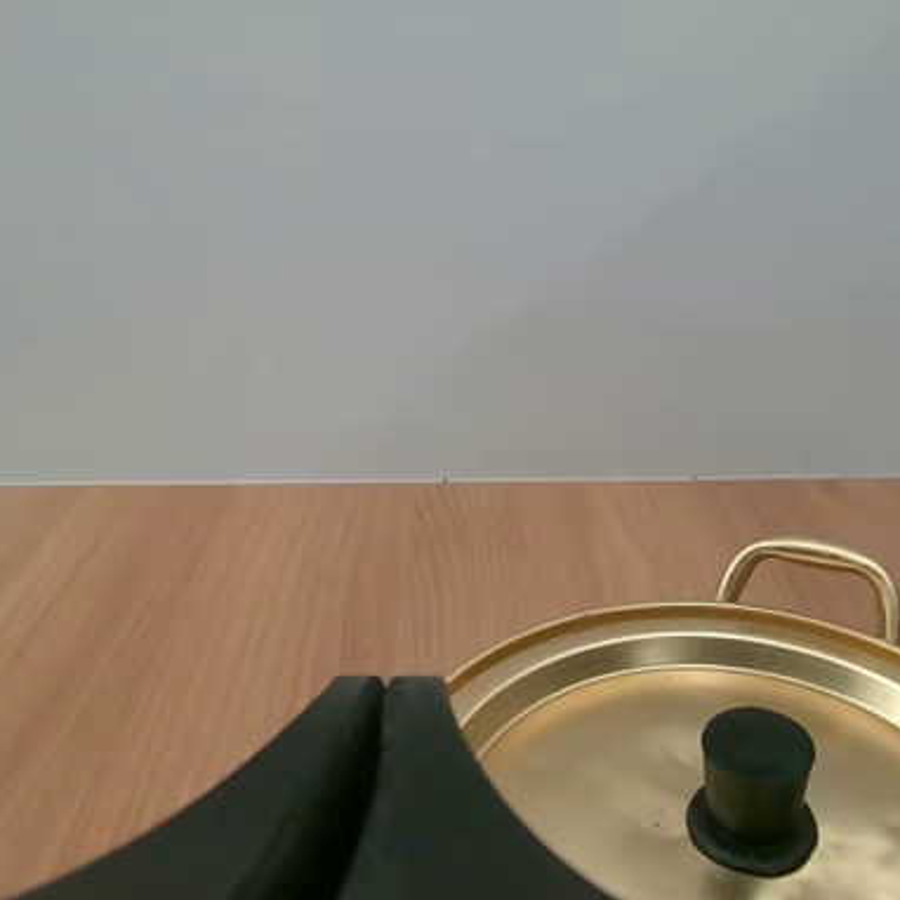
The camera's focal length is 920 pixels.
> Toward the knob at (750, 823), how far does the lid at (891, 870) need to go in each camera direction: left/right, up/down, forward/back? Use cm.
Left 3.1 centimetres, up 1.2 centimetres and back 0.6 centimetres.
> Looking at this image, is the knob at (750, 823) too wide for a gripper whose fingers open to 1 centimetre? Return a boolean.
True
